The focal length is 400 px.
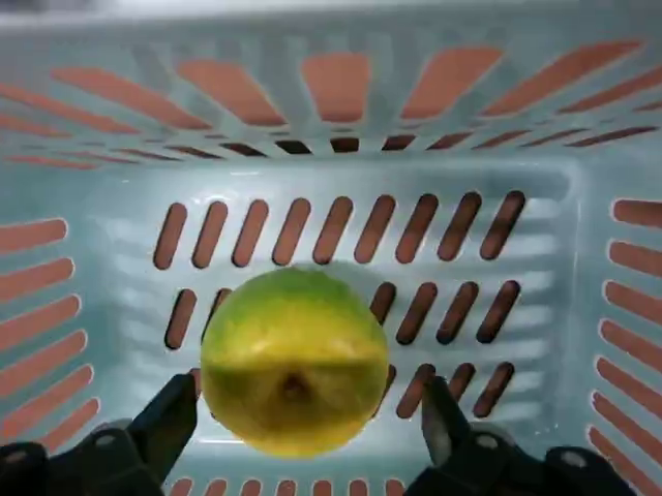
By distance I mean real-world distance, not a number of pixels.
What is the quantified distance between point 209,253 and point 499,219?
15.3cm

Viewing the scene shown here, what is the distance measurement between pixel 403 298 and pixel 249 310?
0.295 feet

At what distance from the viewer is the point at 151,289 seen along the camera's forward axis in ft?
0.724

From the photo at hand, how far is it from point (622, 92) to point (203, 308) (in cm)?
20.2

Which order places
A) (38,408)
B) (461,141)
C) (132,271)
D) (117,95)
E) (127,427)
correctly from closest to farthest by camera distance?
(117,95)
(127,427)
(461,141)
(38,408)
(132,271)

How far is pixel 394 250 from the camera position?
0.211 m

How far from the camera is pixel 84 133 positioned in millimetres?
109

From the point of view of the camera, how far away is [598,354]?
0.642 feet

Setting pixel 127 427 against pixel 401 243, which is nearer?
pixel 127 427

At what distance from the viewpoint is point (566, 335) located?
0.212 meters

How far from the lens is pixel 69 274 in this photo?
0.196m

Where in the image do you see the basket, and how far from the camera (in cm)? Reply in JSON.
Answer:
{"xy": [311, 207], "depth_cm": 20.8}

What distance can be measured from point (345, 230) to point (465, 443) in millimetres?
129

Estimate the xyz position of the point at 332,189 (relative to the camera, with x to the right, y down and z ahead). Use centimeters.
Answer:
(0.0, -3.3, 20.6)

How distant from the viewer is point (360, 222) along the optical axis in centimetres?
20.9

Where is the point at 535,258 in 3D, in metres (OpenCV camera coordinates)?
(0.106, 0.003, 0.208)

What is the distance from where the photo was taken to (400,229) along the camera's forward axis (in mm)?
209

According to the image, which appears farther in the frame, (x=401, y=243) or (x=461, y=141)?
(x=401, y=243)
